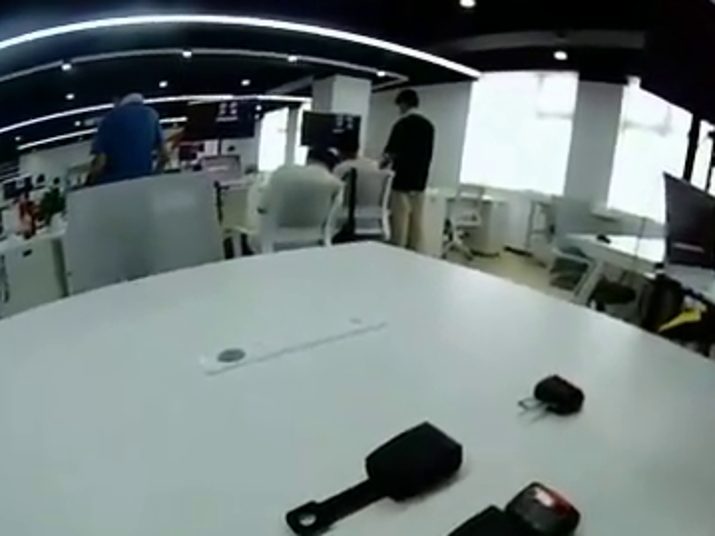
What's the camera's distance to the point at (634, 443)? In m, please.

~0.341 meters

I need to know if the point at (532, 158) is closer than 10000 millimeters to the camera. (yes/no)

Yes

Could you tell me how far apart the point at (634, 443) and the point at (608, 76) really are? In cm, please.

~482.8 centimeters

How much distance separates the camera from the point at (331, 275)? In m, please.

~0.909 meters

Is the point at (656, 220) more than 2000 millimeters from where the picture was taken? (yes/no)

Yes

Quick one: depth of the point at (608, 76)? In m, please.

~3.777 meters

